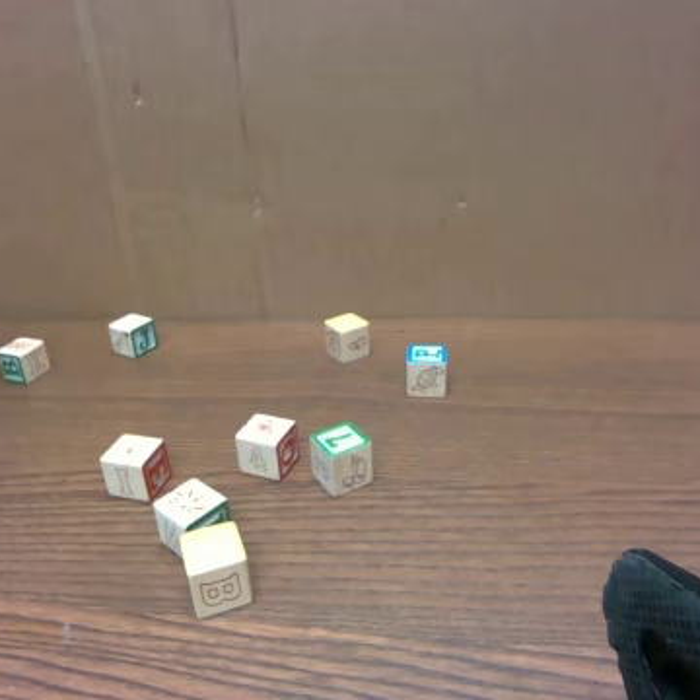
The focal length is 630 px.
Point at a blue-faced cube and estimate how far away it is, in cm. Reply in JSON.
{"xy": [424, 356], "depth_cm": 48.2}
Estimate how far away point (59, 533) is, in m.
0.380
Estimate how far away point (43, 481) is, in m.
0.429
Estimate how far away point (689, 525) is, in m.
0.345
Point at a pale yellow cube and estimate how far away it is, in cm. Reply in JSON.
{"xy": [214, 551], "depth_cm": 31.5}
